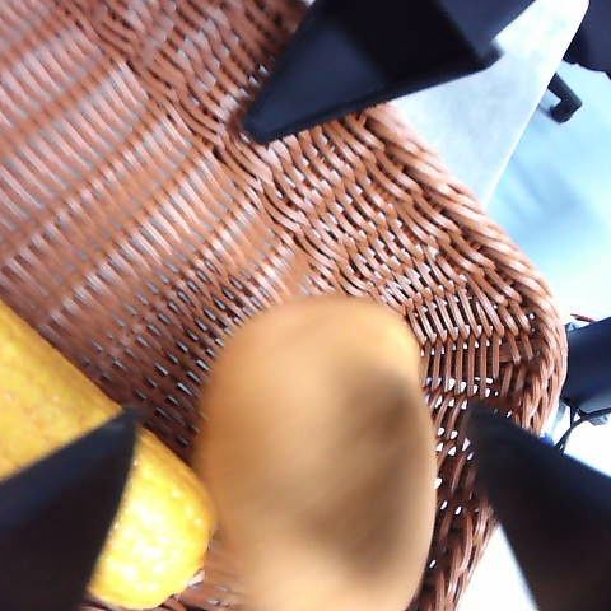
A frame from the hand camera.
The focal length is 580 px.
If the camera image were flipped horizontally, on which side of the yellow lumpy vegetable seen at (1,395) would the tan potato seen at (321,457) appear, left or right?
Left

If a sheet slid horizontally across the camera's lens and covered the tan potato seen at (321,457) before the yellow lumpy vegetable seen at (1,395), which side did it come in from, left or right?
Right

